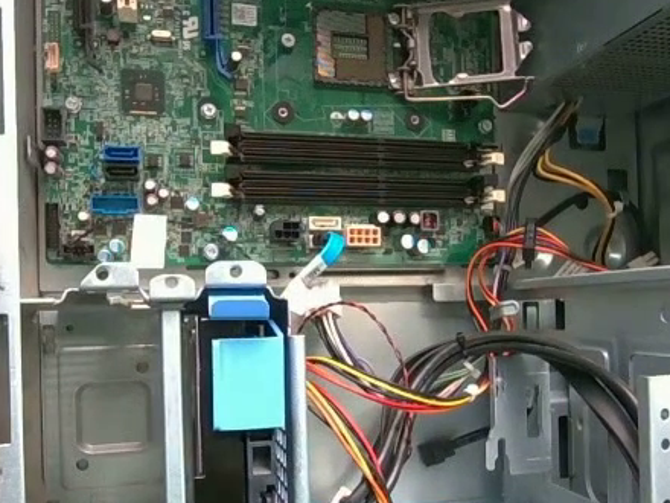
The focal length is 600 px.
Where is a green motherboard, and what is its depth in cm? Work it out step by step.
Position in the image: (248, 37)
Opposite edges: (41, 99), (404, 99)
Apparent size = 404 - 41 = 363 px
Actual size ≈ 18.6 cm
Distance from the camera = focal length × actual size / apparent size = 600 × 18.6 / 363 = 30.7 cm
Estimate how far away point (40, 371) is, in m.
0.298
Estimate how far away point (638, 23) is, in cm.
25.3
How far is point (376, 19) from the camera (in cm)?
32.6
